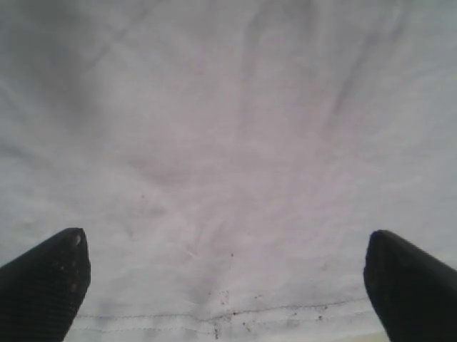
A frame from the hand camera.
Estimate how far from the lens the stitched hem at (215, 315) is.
17.2 cm
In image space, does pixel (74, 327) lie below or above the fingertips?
Below
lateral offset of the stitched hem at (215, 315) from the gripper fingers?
Left 0.7 cm
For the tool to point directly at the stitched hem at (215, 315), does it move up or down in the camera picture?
Down
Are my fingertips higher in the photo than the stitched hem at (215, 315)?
Yes
